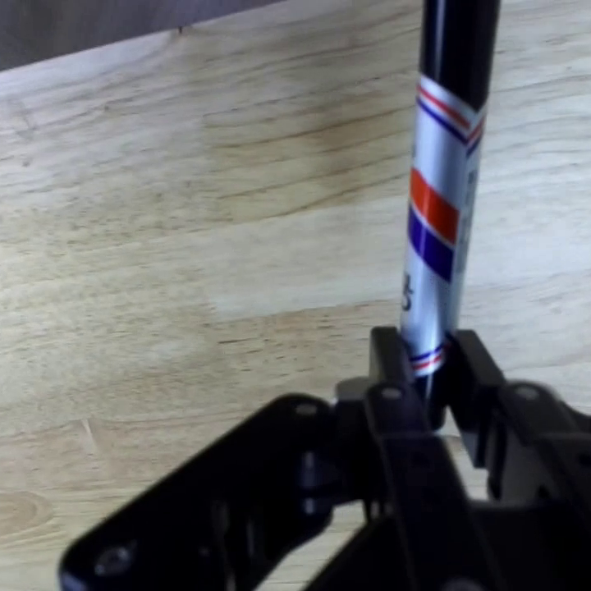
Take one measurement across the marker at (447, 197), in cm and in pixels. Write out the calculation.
Real span ≈ 1.4 cm
Endpoints: (410, 193), (473, 201)
Apparent span = √((473 - 410)² + (201 - 193)²) = 64 px
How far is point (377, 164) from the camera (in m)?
0.265
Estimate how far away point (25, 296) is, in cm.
32.1
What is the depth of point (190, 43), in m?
0.251
